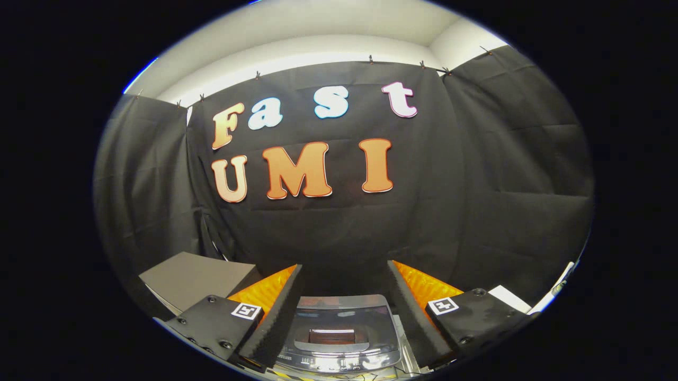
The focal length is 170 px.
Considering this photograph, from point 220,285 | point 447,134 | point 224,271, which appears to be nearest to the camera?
point 220,285

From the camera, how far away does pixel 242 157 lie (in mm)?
891

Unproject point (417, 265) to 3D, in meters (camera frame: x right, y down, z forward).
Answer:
(0.482, 0.539, 0.945)

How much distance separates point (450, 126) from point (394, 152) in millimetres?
459

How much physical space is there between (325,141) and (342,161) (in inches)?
6.28

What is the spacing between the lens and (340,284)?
994 mm

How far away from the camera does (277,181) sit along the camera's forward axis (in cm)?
90.4

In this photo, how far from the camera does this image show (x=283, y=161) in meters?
0.888

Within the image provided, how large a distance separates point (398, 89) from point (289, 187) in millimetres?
955

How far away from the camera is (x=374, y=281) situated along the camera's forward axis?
97.5 centimetres

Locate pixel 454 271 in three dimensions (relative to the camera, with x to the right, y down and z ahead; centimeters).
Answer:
(79.9, 64.7, 90.1)

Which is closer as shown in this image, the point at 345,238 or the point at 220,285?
the point at 220,285

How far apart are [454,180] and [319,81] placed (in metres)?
1.076

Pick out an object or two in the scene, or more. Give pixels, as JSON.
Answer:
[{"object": "washing machine", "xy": [339, 362]}, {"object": "grey flat-topped box", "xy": [196, 278]}]

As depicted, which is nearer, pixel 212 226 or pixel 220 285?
pixel 220 285

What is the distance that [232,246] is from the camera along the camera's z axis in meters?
1.024

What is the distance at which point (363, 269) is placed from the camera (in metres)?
0.964

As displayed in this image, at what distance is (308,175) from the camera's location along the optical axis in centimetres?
89.5
